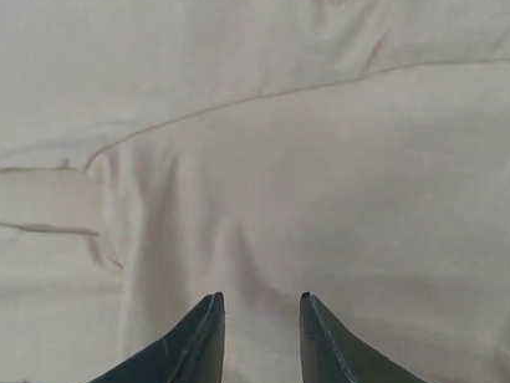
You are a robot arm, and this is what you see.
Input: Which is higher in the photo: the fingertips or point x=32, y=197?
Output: Point x=32, y=197.
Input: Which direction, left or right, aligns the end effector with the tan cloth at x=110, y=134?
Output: Left.
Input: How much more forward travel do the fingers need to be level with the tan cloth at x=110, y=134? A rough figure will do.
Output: About 9 centimeters.
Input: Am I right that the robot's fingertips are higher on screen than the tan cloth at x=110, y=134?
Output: No.
